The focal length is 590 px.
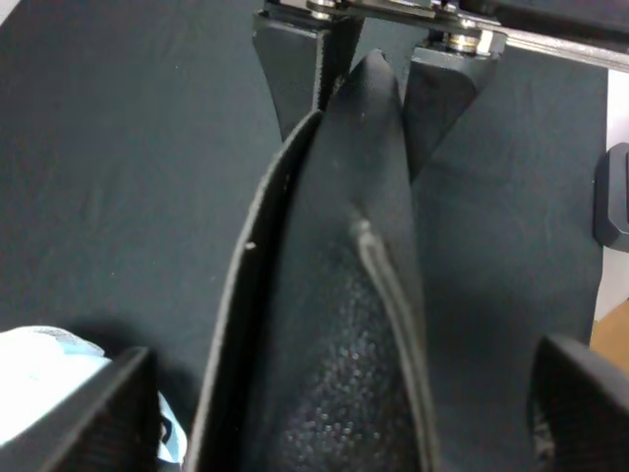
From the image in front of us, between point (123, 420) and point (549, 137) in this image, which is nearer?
point (123, 420)

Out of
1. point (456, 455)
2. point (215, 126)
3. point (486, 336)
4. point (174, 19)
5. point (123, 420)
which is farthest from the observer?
point (174, 19)

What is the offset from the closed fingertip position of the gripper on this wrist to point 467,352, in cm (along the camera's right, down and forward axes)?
(10.9, 5.6, 33.4)

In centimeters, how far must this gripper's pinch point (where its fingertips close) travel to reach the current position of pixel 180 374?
32.1

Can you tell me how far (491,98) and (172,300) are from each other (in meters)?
0.361

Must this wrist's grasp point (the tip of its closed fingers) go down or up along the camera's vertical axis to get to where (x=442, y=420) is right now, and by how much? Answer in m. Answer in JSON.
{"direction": "down", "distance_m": 0.100}

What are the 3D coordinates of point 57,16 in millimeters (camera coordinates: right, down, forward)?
(-241, -205, 552)

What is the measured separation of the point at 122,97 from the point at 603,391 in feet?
1.612

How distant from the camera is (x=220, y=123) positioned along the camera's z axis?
0.515 metres

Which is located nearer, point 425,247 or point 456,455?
point 456,455

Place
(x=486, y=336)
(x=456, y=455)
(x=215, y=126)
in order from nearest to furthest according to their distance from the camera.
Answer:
(x=456, y=455) < (x=486, y=336) < (x=215, y=126)

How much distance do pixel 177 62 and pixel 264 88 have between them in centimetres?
8.2

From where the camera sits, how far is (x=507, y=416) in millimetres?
439

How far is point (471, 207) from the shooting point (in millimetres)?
521

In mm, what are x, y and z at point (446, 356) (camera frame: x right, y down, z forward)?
(96, 89, 455)

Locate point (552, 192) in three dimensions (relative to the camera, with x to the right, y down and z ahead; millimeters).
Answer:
(209, -43, 540)

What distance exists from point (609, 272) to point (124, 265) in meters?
0.397

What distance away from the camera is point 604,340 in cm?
48.2

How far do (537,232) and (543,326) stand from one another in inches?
3.41

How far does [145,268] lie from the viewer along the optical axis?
0.449 meters

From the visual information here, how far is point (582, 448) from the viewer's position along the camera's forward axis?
0.336 ft

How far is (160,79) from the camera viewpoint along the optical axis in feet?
1.739

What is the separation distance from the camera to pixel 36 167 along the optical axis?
0.475m

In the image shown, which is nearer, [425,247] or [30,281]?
[30,281]

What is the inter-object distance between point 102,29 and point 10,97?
0.105m

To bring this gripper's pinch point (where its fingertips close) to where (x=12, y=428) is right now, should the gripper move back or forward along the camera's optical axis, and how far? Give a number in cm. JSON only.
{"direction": "forward", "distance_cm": 18.9}

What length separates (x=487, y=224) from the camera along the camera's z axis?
1.690 ft
